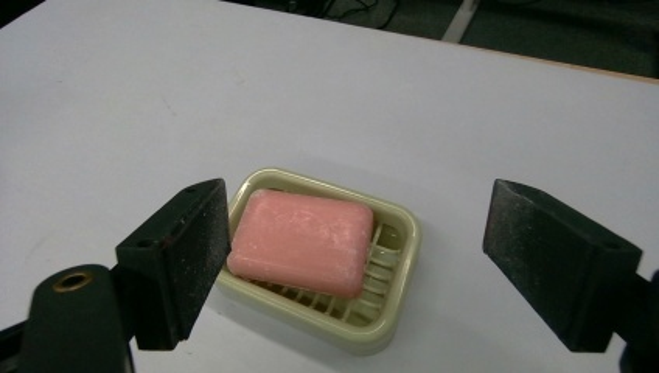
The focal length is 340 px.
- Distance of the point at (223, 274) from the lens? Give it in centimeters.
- Around 19.4 centimetres.
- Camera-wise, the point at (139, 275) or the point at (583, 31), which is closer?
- The point at (139, 275).
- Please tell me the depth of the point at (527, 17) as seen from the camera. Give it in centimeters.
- Around 139.3 centimetres.
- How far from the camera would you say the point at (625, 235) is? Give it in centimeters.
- Around 21.7 centimetres.
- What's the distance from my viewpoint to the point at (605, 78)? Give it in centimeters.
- Around 29.3 centimetres.
